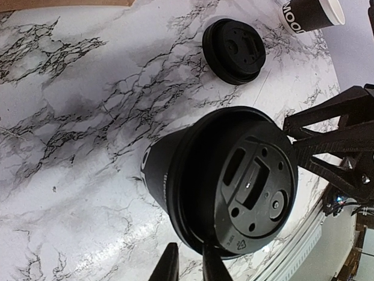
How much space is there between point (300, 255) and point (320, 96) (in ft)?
1.166

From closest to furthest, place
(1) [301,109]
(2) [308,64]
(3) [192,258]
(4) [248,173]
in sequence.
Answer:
(4) [248,173] → (3) [192,258] → (1) [301,109] → (2) [308,64]

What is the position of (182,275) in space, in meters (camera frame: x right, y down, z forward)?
(-0.006, 0.164, 0.209)

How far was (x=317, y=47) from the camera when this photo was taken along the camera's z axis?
395 millimetres

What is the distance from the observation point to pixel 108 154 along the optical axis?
0.175m

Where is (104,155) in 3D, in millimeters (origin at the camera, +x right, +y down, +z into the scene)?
(-74, 14, 174)

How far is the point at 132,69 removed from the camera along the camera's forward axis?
186 mm

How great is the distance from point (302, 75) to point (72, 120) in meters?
0.389

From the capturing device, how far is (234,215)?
0.305 feet

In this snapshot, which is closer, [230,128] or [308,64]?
[230,128]

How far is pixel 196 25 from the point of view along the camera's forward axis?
0.732 ft

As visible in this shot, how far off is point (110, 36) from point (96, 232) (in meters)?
0.190

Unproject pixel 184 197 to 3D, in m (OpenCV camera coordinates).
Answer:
(-0.001, 0.028, 0.096)

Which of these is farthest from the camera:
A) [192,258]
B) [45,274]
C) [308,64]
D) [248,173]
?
[308,64]

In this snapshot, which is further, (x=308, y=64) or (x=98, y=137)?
(x=308, y=64)

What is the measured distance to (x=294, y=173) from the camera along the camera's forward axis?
114mm

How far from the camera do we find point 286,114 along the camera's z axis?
304 mm

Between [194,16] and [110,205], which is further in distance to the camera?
[194,16]

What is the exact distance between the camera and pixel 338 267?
1.802 feet

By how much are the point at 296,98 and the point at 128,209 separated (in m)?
0.322

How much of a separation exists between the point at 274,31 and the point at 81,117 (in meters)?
0.331

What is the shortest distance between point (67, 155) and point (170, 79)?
0.126 metres

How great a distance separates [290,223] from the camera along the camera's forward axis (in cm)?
31.6
